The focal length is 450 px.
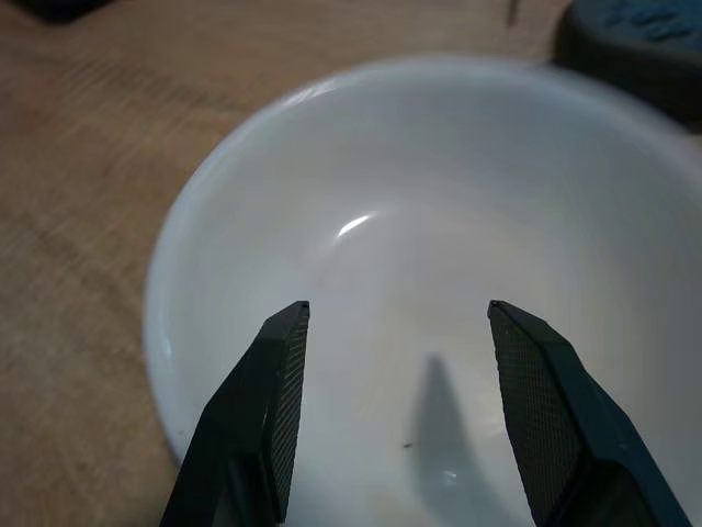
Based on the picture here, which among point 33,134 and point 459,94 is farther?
point 33,134

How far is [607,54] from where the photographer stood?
20.1 centimetres

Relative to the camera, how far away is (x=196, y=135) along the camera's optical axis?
0.703 feet

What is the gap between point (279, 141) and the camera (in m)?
0.145

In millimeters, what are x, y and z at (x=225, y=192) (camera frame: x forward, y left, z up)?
(136, 37, 19)

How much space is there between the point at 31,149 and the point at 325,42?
159 millimetres

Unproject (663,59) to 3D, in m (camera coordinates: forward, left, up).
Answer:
(0.188, -0.133, 0.082)

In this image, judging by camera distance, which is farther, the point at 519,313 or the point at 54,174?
the point at 54,174

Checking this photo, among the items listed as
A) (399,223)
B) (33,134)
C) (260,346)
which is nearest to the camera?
(260,346)

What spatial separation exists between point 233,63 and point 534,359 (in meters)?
0.227

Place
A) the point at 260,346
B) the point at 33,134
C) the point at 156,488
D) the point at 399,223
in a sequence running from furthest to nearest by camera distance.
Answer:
the point at 33,134, the point at 399,223, the point at 156,488, the point at 260,346

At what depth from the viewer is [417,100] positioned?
154mm

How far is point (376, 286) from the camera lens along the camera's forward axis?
158 millimetres

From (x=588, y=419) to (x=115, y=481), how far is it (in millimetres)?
129

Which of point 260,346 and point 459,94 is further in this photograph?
point 459,94

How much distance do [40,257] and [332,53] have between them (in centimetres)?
17.3

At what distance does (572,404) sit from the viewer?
7.0 cm

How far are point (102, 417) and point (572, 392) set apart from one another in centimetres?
13.6

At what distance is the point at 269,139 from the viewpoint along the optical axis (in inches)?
5.60

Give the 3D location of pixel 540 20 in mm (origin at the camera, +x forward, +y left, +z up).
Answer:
(250, -109, 132)

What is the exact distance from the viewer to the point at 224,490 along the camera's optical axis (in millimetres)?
60

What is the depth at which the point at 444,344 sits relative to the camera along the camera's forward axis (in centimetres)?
14.6
